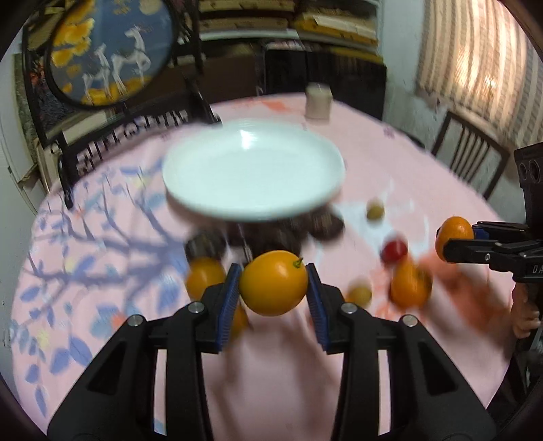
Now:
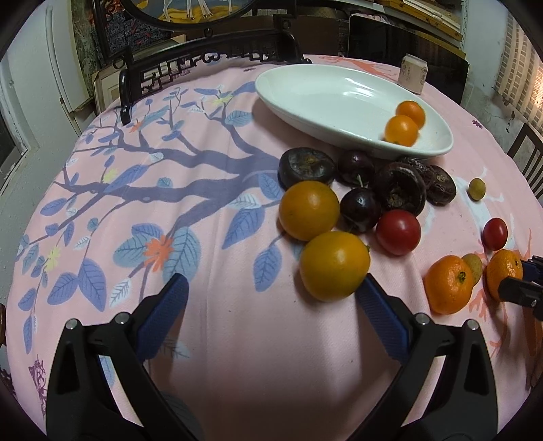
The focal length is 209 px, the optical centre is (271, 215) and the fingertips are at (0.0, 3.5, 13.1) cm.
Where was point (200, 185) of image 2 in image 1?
[135, 272]
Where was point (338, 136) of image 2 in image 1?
[227, 214]
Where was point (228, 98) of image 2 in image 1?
[147, 179]
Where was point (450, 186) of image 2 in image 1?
[333, 227]
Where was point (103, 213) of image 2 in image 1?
[72, 298]
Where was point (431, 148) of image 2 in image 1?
[316, 196]
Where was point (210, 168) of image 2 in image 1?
[139, 257]
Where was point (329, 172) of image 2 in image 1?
[218, 249]
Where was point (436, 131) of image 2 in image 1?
[328, 171]
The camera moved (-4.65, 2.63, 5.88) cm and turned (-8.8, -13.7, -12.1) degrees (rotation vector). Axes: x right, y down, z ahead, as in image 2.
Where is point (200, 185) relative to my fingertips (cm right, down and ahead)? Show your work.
Match in image 1: (135, 272)
Lens distortion: too large to triangulate
Estimated depth ≈ 15.8 cm
Right of the camera ≈ -5.7 cm
Down from the camera ≈ -2.4 cm
Offset = (right, down, depth) − fingertips = (-5.7, -2.4, 15.8) − (0.0, 3.5, 13.1) = (-5.7, -5.9, 2.7) cm
Would closing now pinch that exact spot? no
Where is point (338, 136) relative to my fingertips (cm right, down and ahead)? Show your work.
Match in image 1: (227, 214)
Lens distortion: too large to triangulate
Estimated depth ≈ 14.5 cm
Right of the camera ≈ 5.1 cm
Down from the camera ≈ -6.0 cm
Offset = (right, down, depth) − fingertips = (5.1, -6.0, 14.5) − (0.0, 3.5, 13.1) = (5.1, -9.5, 1.4) cm
Would closing now pinch that exact spot? no
